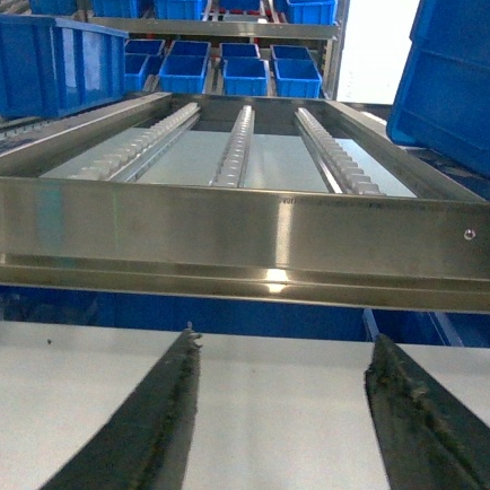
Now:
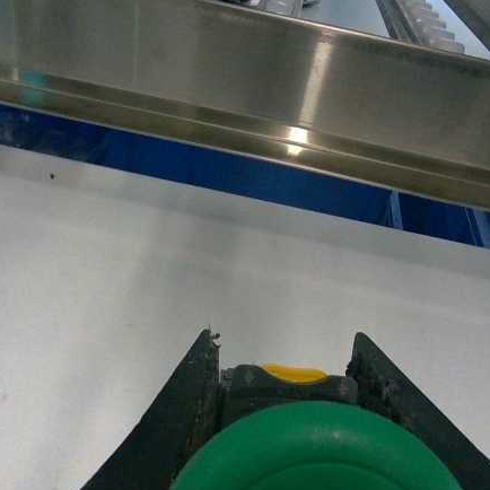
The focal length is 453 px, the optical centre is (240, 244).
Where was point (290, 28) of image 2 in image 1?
[239, 195]
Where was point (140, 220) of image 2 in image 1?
[132, 369]
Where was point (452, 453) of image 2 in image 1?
on the gripper
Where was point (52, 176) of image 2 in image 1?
[49, 342]
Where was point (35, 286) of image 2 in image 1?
[39, 445]
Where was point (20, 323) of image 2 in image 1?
[27, 483]
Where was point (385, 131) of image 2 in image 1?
[325, 260]
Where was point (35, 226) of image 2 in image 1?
[37, 388]
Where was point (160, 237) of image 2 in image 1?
hidden
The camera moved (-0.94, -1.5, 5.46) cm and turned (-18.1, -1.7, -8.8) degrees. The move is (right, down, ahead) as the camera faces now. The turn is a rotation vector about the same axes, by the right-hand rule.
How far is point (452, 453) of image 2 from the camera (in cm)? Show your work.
In image 1: it moves with the camera, so can't triangulate
Estimated depth ≈ 6.4 cm
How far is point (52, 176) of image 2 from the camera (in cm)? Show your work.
In image 1: (49, 342)
Lens distortion: small
Corrected for the turn = (49, 342) rotated by (18.1, 1.7, 8.8) degrees = (65, 169)
Shift in x = 65 − 52 = 13 px
Pixels from centre = 65 − 240 = -175 px
Depth = (focal length × move right − pixels from centre × move ahead) ÷ shift = (453 × (-0.94) − (-175) × 5.46) ÷ 13 = (-425.82 − (-955.5)) ÷ 13 = 529.68 ÷ 13 = 40.7 cm
